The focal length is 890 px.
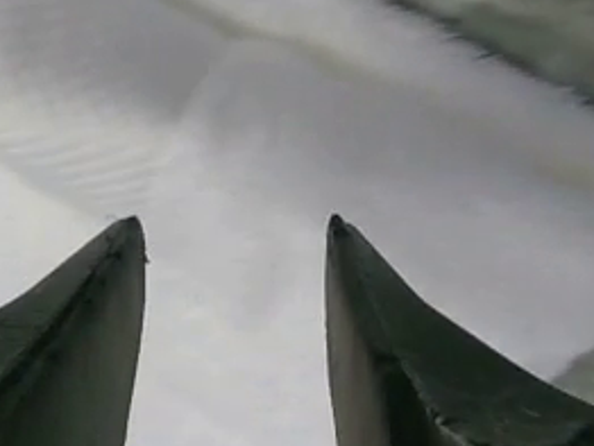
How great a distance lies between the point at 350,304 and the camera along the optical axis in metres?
0.11

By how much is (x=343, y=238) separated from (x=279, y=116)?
6.2 centimetres

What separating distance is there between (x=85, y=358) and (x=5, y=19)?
102 mm

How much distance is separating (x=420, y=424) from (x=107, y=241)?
0.07m

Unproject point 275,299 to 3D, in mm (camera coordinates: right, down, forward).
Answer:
(-6, 19, 226)

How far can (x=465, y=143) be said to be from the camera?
0.20 meters

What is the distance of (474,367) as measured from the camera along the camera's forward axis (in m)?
0.09

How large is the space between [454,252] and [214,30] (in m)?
0.07

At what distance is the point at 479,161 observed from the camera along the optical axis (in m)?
0.20

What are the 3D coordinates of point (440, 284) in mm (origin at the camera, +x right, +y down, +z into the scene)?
(32, 13, 203)

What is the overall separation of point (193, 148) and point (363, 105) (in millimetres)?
39

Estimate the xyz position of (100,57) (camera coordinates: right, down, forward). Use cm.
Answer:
(-4.1, -3.5, 18.3)

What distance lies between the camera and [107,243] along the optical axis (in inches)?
5.20

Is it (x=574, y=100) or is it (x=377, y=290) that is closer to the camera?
(x=377, y=290)

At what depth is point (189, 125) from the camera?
0.616 ft

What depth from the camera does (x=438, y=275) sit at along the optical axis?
20.2 cm

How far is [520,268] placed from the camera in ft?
0.65

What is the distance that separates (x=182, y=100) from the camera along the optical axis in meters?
0.19

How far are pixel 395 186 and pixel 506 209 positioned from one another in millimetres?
24
